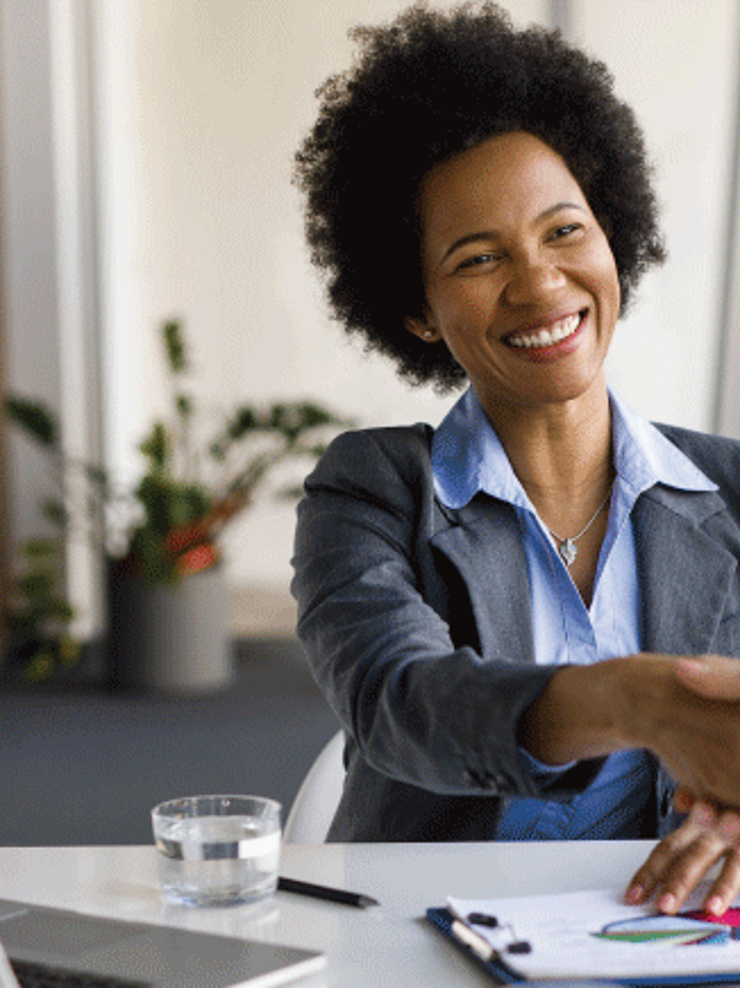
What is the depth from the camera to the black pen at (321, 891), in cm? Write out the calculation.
Opposite edges: (276, 881), (379, 905)
Physical size across the view ~ 8.2 cm
Size in pixels = sqrt((379 - 276)**2 + (905 - 881)**2) = 106 px
Focal length ~ 1750 px
Depth = focal length * physical size / size in pixels = 1750 * 8.2 / 106 = 135.4 cm
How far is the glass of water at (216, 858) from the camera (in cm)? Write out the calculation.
Opposite edges: (155, 847), (281, 847)
Physical size across the view ~ 9.7 cm
Size in pixels = 281 - 155 = 126 px
Depth = focal length * physical size / size in pixels = 1750 * 9.7 / 126 = 134.7 cm
